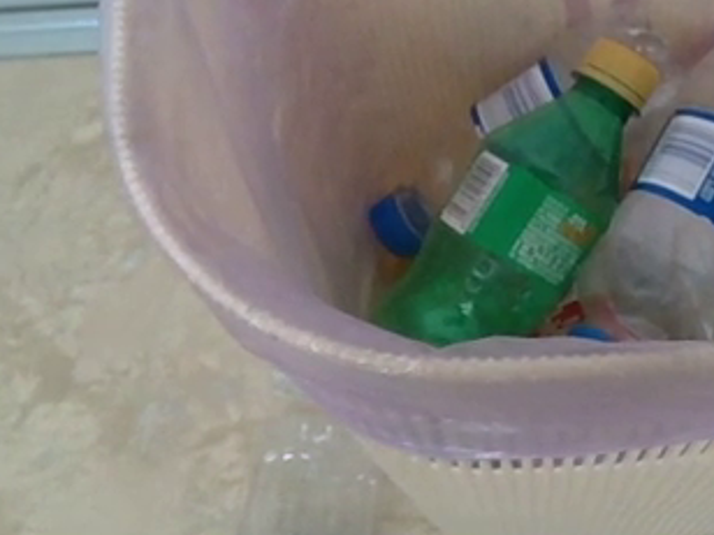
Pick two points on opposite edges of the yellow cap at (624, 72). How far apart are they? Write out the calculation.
Physical span ≈ 2.9 cm
Endpoints: (590, 52), (654, 90)
Apparent span = √((654 − 590)² + (90 − 52)²) = 74 px
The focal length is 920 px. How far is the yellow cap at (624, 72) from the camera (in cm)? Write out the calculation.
Distance = focal length × physical span / apparent span = 920 × 2.9 / 74 = 36.1 cm
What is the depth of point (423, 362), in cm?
15.6
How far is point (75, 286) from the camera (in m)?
0.52
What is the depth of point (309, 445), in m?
0.45
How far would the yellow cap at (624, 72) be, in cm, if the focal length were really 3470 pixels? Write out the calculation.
Distance = focal length × physical span / apparent span = 3470 × 2.9 / 74 = 136.0 cm
